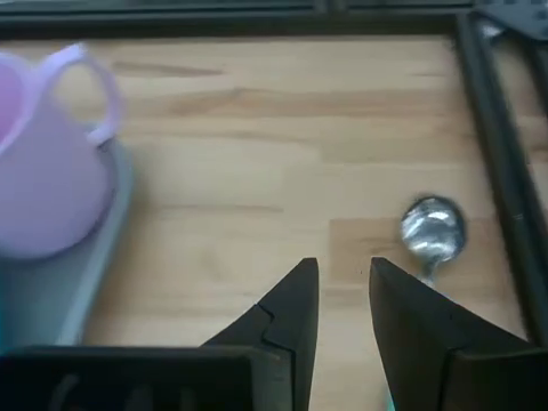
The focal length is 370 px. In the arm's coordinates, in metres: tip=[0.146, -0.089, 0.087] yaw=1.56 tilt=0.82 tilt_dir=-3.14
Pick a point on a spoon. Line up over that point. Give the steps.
Spoon: pixel (433, 228)
Where the gripper would land: (330, 328)
Gap right in the image ≈ 0.064 m
Gap up in the image ≈ 0.057 m
Image right, in the arm's axes = (cos(yaw), sin(yaw)) = (cos(1.56), sin(1.56)) = (0.011, 1.000)
Image up, in the arm's axes = (-sin(yaw), cos(yaw)) = (-1.000, 0.011)
Move = gap right × image right + gap up × image up = 0.064 × (0.011, 1.000) + 0.057 × (-1.000, 0.011) = (-0.056, 0.065) m
Target = tip + move = (0.146, -0.089) + (-0.056, 0.065) = (0.090, -0.024) m
Distance to move = √((-0.056)² + 0.065²) = 0.086 m
Lined up before moving (within 0.02 m)? 0.086 ≥ 0.02, so no
